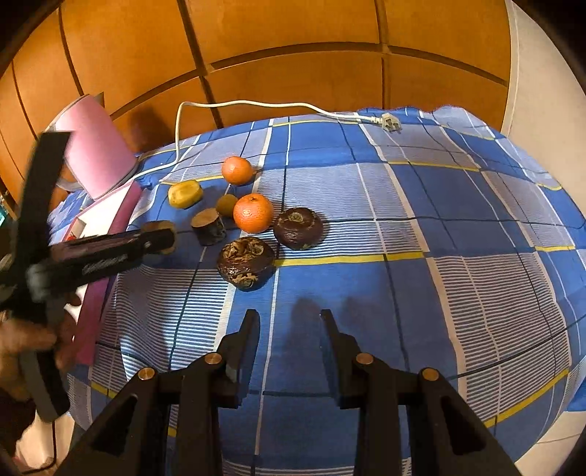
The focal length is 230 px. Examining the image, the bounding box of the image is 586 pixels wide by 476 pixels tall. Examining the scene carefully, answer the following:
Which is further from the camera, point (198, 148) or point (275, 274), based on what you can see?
point (198, 148)

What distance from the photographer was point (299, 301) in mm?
168

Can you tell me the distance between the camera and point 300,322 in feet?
0.513

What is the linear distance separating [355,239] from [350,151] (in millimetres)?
167

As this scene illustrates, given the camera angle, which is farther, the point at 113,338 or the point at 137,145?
the point at 137,145

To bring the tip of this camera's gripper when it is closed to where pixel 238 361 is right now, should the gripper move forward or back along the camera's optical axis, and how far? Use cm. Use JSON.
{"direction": "back", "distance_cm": 5.3}

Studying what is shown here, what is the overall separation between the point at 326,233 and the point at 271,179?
117mm

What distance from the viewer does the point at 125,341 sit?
13.4 cm

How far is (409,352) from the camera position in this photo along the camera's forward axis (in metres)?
0.125

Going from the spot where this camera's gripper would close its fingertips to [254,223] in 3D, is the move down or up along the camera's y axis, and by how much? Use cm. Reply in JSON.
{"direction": "up", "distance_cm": 6.6}

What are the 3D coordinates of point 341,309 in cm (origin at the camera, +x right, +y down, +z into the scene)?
(3.9, 3.9, 15.7)

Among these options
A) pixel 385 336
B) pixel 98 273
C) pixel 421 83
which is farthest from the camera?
pixel 421 83

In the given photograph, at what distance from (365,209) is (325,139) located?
175 millimetres

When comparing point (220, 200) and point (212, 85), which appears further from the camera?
point (212, 85)

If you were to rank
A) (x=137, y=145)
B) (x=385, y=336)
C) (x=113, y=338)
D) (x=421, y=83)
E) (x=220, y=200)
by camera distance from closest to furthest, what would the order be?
(x=385, y=336), (x=113, y=338), (x=220, y=200), (x=421, y=83), (x=137, y=145)

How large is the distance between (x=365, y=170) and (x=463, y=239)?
14.7cm

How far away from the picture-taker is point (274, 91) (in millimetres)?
383

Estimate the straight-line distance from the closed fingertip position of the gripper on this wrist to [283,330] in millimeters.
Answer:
30

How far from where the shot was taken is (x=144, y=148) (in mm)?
474

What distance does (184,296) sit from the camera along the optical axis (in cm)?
18.4

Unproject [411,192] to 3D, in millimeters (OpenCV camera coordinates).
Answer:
(141, -73, 224)

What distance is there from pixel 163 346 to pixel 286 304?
0.109 m

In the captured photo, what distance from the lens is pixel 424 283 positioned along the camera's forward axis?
6.17 inches

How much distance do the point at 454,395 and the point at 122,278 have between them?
25.6 cm

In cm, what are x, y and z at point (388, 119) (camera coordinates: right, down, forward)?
(17.5, -23.9, 31.3)

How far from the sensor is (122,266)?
0.367ft

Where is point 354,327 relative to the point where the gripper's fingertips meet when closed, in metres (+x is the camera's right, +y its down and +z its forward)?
(0.045, 0.013, 0.018)
